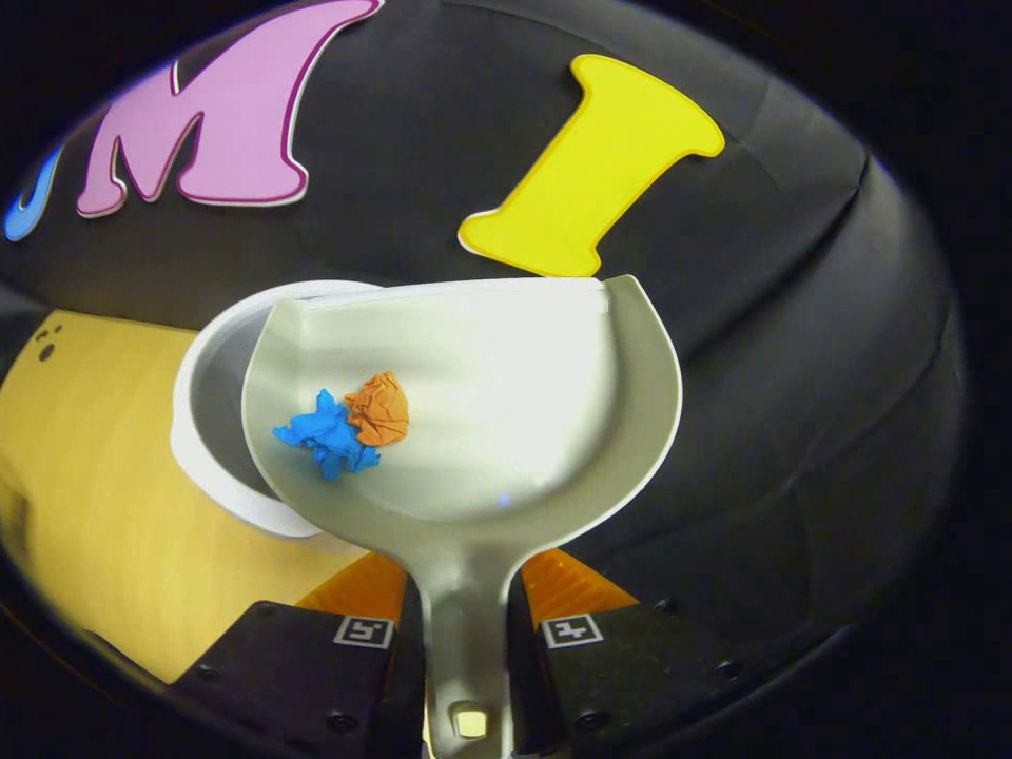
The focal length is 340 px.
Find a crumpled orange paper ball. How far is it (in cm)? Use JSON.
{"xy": [381, 410], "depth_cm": 15.9}
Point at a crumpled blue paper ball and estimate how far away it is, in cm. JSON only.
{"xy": [322, 434], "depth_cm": 15.1}
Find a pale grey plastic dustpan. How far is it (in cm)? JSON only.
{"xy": [524, 422], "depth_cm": 15.5}
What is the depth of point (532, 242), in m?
0.276
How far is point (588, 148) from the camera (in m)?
0.176
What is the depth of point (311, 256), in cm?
28.5
